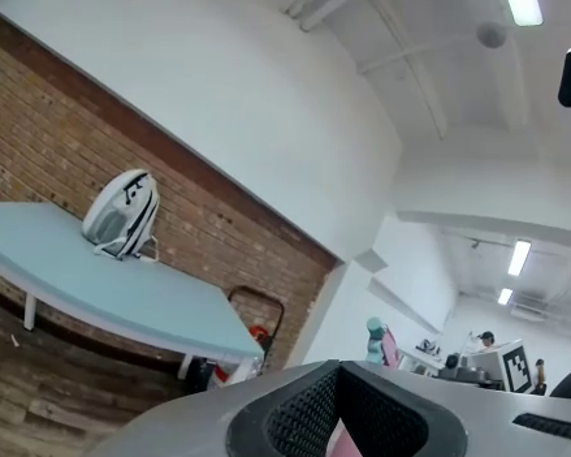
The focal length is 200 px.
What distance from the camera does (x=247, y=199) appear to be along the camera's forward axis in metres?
1.445

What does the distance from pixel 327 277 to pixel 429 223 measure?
1.179 meters

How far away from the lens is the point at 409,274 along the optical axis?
2.419 metres

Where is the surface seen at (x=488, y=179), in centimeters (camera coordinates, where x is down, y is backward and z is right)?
(-52.5, -112.9, 166.4)

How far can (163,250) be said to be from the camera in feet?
3.910

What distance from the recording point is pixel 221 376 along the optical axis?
35.59 inches

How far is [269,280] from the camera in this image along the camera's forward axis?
1563 millimetres

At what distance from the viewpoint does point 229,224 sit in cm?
139.3

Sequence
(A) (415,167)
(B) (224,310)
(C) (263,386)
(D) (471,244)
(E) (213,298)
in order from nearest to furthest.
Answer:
(C) (263,386) → (B) (224,310) → (E) (213,298) → (A) (415,167) → (D) (471,244)

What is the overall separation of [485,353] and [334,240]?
62.27 inches

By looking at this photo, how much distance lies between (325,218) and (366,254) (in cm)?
53.1

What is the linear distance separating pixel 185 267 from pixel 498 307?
709.8 centimetres

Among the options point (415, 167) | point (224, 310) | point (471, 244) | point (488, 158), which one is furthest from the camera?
point (471, 244)

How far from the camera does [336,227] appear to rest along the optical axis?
1.677m

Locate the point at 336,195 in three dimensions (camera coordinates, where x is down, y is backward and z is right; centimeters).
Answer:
(-28.7, -165.6, 42.4)

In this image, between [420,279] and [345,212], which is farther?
[420,279]

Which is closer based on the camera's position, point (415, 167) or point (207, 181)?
point (207, 181)

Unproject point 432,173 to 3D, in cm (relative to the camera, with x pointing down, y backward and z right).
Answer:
(-62.0, -163.2, 143.1)

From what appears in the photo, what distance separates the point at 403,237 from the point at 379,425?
8.767 ft

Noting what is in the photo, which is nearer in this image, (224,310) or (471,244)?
(224,310)

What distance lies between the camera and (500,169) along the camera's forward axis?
1068mm

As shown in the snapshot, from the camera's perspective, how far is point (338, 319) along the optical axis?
170.4 centimetres

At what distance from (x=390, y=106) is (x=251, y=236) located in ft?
6.473
